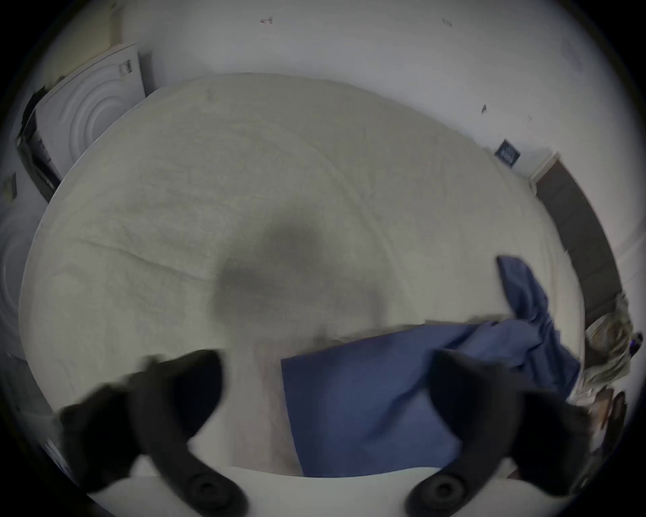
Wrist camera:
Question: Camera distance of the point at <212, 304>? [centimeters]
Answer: Looks like 14.4 centimeters.

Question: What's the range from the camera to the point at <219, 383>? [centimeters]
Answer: Maybe 7.2 centimeters.

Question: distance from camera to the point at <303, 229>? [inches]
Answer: Maybe 7.5 inches.

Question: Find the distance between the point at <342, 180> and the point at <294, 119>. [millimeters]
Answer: Best guess: 183 millimeters.

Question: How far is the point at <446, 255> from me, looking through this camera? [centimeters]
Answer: It's about 21.5 centimeters away.

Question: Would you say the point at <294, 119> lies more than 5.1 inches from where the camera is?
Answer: yes

